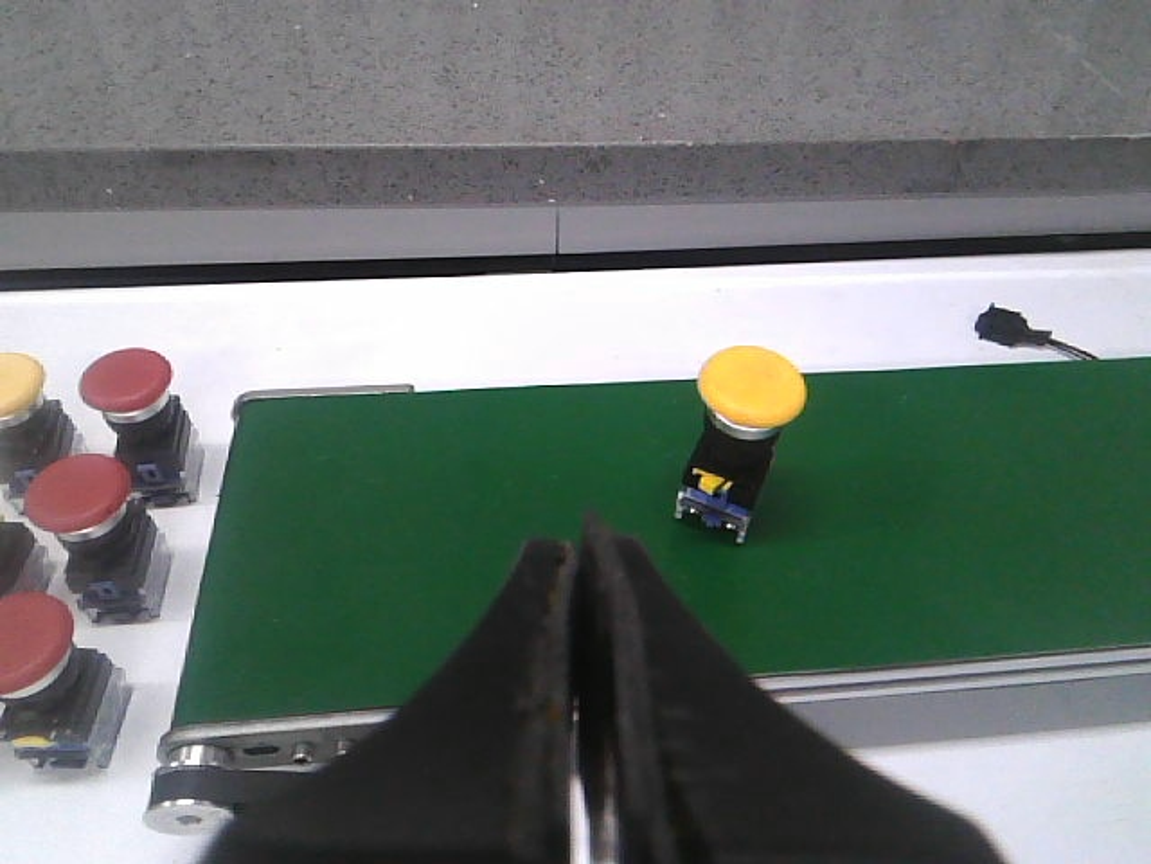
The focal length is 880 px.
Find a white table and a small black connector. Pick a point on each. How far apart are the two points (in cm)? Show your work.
White table: pixel (542, 324), depth: about 54.4 cm
Small black connector: pixel (1011, 324), depth: about 55.0 cm
Gap in the image plane: about 28.9 cm
Depth gap = 55.0 - 54.4 = 0.6 cm
Total distance = sqrt(gap in the image plane^2 + depth gap^2) = sqrt(28.9^2 + 0.6^2) = 28.9 cm
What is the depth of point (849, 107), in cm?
55.5
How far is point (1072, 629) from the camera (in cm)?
33.7
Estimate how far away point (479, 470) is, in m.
0.377
